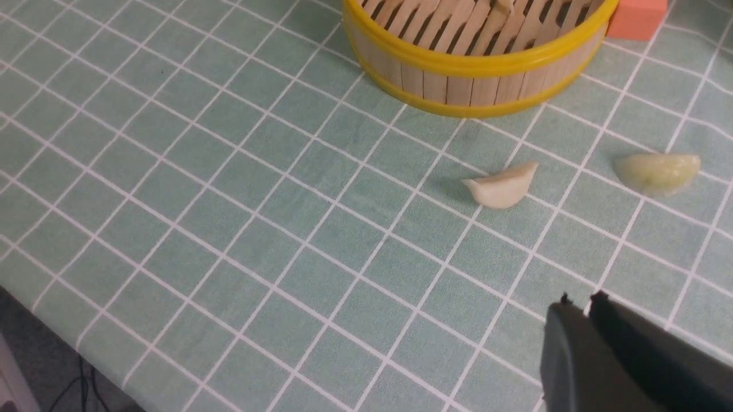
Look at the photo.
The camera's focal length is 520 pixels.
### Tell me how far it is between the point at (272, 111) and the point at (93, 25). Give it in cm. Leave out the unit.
20.8

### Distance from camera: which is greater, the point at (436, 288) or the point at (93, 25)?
point at (93, 25)

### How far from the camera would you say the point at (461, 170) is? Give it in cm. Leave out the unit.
39.9

